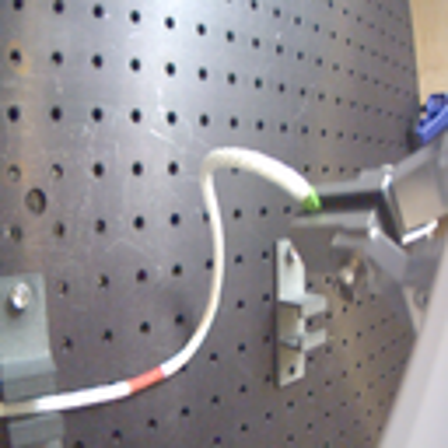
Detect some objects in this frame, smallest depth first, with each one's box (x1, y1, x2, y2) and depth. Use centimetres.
metal bracket: [0, 273, 63, 448], 16.6 cm
metal bracket: [276, 238, 326, 388], 26.8 cm
blue plastic object: [416, 94, 448, 144], 39.1 cm

